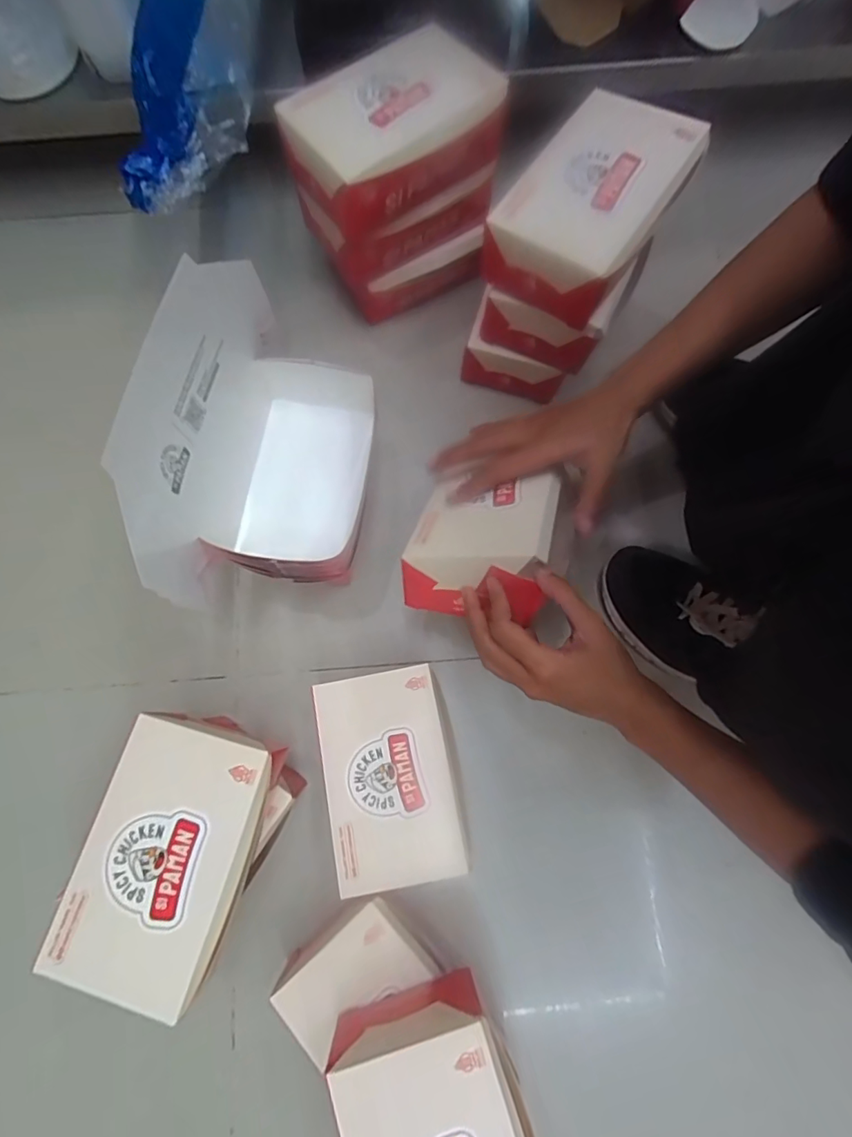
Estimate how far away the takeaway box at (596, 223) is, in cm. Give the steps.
Endpoints: (657, 107), (516, 299)
True span ≈ 20.6 cm
Span in pixels = √((657 - 516)² + (299 - 107)²) = 238 px
Focal length ≈ 510 px
Distance = focal length · true span / span in pixels = 510 · 20.6 / 238 = 44.1 cm
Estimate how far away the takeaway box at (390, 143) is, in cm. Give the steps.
Endpoints: (299, 183), (500, 70)
True span ≈ 20.9 cm
Span in pixels = √((500 - 299)² + (183 - 70)²) = 231 px
Distance = focal length · true span / span in pixels = 510 · 20.9 / 231 = 46.1 cm
